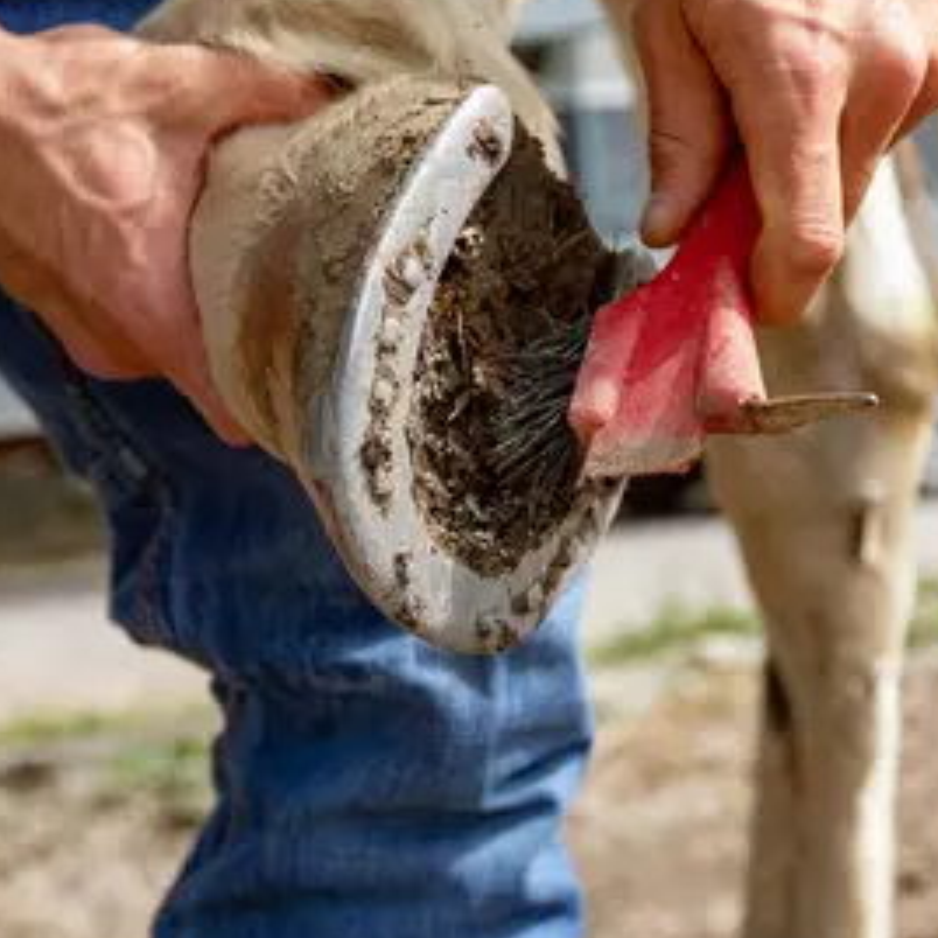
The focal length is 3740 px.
Query: Find the depth of the spot at pixel <411, 754>. Reply in plain English.
Result: 117.0cm from the camera.
Query: Judging by depth only, is the spot at pixel <344, 743> nearer to the viewer than the pink hoof pick? Answer yes or no.
Result: No.
Query: Quick one: depth of the spot at pixel <820, 141>? Reply in plain English.
Result: Roughly 94.5cm.
